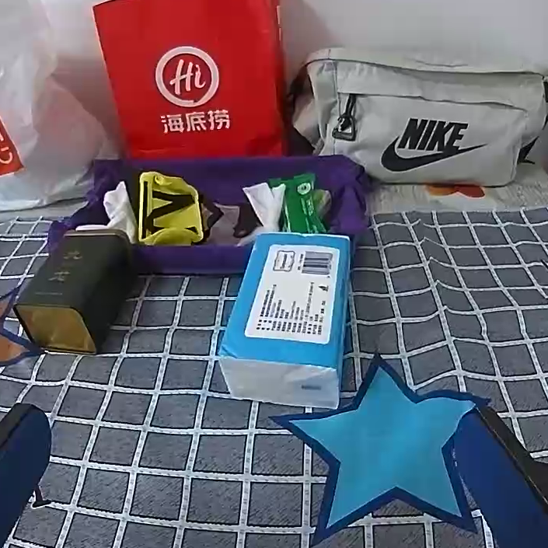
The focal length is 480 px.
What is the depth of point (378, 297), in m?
0.46
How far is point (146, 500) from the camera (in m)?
0.31
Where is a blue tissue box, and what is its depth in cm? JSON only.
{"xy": [280, 347], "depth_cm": 34.8}
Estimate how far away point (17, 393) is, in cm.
39.5
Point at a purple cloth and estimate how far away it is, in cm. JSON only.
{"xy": [225, 178], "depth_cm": 64.8}
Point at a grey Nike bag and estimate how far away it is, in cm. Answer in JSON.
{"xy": [423, 119], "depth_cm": 56.7}
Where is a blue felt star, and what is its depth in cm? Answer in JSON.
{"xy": [384, 445], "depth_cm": 32.7}
